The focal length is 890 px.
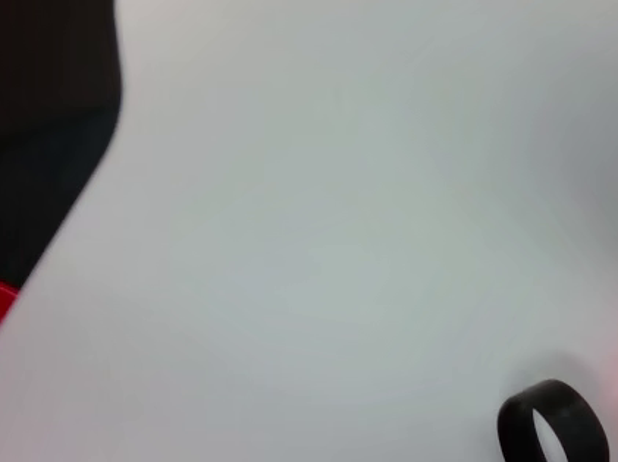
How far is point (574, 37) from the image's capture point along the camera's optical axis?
0.884 feet

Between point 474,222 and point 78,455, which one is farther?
point 474,222

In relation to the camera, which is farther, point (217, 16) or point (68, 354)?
point (217, 16)

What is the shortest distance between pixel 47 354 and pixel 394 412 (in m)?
0.083

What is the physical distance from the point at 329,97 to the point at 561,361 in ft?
0.312

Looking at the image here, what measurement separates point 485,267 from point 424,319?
23 mm

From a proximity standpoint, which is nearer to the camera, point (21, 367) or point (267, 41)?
point (21, 367)

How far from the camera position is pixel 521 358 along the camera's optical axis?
22.7 cm

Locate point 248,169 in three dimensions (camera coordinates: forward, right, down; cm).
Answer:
(23.6, -1.6, -1.6)

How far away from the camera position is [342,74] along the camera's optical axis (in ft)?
0.824

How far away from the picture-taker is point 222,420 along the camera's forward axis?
0.689 ft

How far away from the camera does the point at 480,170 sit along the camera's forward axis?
24.6 centimetres

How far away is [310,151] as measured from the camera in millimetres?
240

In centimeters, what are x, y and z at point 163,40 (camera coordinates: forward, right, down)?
(24.6, -3.9, -5.2)

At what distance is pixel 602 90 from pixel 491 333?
87mm

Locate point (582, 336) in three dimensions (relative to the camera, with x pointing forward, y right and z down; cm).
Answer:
(23.2, 7.2, 2.8)

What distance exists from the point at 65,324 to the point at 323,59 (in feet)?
0.331

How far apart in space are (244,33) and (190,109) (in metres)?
0.029

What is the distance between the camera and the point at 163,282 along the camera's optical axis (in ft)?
0.724

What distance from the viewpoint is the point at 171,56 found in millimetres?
245

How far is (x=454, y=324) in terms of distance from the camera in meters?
0.228
